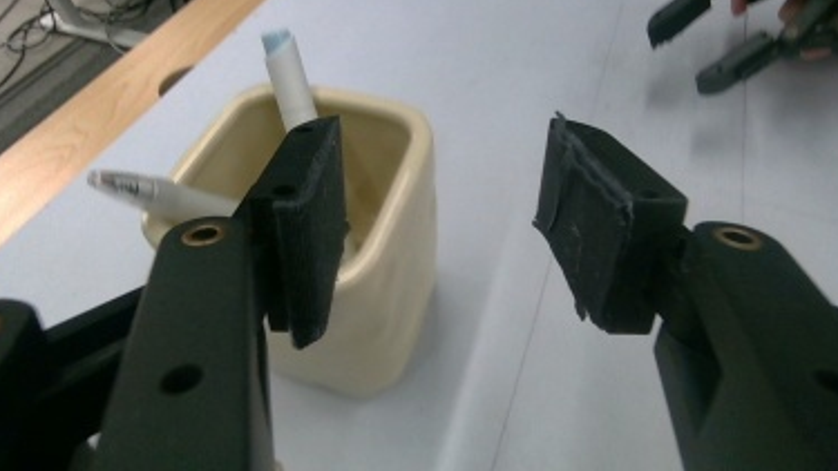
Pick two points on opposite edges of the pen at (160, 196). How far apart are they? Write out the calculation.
True span ~ 1.1 cm
Opposite edges: (156, 213), (166, 179)
Apparent span = sqrt((166 - 156)**2 + (213 - 179)**2) = 35 px
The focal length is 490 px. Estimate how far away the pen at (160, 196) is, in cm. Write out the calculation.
Depth = focal length * true span / apparent span = 490 * 1.1 / 35 = 15.4 cm
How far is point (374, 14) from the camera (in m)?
0.41
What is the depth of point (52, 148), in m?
0.36
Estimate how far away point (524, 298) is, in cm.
24.4
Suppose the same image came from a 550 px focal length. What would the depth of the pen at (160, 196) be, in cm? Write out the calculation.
Depth = focal length * true span / apparent span = 550 * 1.1 / 35 = 17.3 cm
